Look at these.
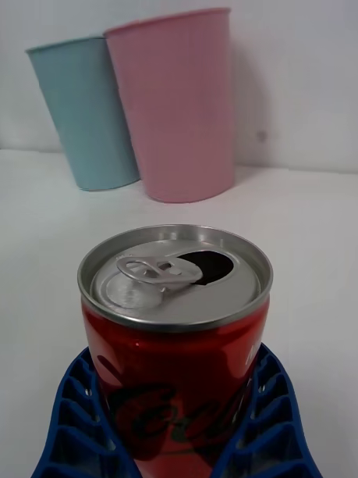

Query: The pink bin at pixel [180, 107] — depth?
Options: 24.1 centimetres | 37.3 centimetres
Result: 37.3 centimetres
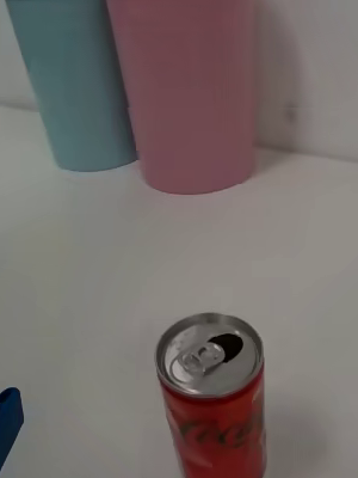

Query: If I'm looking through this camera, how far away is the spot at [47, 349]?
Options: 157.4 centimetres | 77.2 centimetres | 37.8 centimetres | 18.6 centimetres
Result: 37.8 centimetres
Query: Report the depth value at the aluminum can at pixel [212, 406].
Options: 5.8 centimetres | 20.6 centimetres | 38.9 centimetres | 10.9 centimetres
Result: 20.6 centimetres
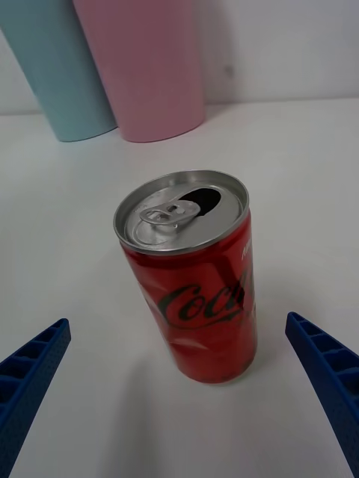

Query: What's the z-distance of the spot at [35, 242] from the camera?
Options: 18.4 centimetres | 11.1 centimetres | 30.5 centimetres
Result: 30.5 centimetres
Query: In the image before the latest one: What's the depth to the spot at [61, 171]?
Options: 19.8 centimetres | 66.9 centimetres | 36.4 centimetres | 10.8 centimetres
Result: 66.9 centimetres
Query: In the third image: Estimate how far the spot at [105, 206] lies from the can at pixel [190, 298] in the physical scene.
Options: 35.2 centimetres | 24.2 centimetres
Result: 24.2 centimetres
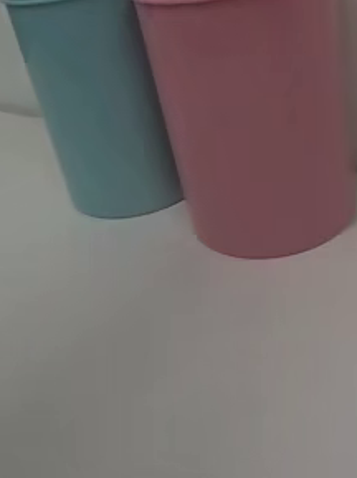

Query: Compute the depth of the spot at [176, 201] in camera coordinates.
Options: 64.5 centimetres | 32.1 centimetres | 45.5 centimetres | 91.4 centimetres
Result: 64.5 centimetres
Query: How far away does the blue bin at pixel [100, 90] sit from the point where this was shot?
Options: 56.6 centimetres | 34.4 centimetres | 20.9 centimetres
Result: 56.6 centimetres
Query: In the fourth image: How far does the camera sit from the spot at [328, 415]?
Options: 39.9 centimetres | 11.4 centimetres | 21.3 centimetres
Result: 39.9 centimetres
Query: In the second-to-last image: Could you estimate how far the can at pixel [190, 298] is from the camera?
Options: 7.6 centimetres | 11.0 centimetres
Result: 11.0 centimetres
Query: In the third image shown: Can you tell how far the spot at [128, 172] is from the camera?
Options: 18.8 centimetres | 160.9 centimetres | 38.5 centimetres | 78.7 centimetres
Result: 38.5 centimetres
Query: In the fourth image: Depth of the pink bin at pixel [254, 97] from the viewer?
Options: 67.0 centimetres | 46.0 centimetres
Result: 46.0 centimetres
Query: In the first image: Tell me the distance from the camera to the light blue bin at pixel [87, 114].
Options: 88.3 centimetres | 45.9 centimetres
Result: 45.9 centimetres
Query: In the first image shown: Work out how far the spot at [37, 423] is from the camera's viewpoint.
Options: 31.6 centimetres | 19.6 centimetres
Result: 19.6 centimetres
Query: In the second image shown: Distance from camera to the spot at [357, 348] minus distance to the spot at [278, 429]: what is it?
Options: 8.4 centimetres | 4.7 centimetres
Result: 4.7 centimetres
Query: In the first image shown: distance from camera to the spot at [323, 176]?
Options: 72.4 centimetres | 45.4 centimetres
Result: 45.4 centimetres
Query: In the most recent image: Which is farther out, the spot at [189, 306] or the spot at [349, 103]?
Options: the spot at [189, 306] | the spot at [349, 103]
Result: the spot at [349, 103]
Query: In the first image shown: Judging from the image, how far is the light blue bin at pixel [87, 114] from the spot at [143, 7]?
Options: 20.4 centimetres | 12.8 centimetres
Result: 20.4 centimetres
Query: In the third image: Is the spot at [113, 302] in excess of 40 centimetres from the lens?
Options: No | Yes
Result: No
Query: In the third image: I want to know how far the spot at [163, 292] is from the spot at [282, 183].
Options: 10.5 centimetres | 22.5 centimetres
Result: 22.5 centimetres
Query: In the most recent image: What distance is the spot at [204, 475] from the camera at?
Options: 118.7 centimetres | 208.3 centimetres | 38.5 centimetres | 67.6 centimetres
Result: 38.5 centimetres
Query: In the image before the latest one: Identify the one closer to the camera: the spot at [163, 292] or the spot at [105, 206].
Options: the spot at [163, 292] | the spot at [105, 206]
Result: the spot at [163, 292]
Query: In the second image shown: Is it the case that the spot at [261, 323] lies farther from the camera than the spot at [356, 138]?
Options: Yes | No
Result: No
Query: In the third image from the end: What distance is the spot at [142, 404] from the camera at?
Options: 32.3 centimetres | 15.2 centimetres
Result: 32.3 centimetres
